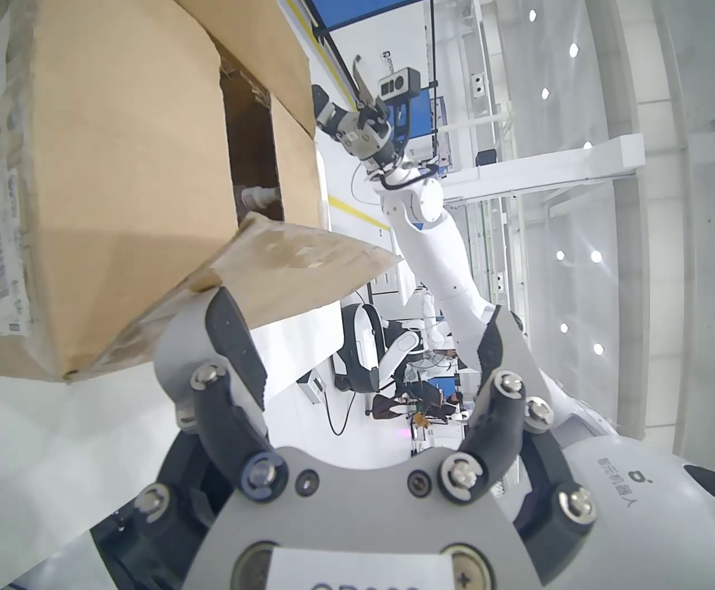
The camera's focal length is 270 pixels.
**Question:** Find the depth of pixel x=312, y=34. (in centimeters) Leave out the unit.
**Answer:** 234

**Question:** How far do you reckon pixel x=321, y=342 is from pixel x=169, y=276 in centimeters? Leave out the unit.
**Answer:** 57

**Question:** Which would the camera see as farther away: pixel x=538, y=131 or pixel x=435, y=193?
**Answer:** pixel x=538, y=131

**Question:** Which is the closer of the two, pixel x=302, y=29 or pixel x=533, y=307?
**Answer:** pixel x=302, y=29

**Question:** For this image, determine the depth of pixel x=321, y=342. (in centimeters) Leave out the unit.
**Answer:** 70

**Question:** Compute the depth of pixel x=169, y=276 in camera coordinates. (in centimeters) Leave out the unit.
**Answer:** 15

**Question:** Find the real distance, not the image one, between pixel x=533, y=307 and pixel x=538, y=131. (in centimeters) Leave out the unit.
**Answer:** 367

